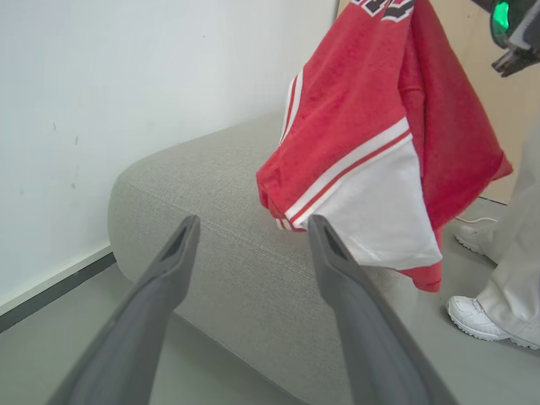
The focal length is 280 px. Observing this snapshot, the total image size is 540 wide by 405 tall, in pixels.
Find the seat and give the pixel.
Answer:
[206,225]

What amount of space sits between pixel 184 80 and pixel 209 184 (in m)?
0.425

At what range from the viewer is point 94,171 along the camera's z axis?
1.942ft

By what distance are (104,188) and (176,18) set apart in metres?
0.437

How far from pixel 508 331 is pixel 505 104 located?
767 millimetres

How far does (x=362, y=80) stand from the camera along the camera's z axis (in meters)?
0.221

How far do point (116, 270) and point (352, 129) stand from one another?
2.253 ft

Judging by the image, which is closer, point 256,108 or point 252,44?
point 252,44

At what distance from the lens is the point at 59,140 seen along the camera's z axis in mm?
508

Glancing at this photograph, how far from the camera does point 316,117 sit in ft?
0.760

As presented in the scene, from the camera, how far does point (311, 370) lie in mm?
366

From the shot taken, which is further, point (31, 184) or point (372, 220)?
point (31, 184)

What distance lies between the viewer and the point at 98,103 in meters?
0.551

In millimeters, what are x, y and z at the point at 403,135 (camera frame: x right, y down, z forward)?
(99, -50, 210)

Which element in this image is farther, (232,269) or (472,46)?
(472,46)

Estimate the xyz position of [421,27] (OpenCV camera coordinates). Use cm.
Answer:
(12.0, -13.9, 22.3)

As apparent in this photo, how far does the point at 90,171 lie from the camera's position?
585 millimetres

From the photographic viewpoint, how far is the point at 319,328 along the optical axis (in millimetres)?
346
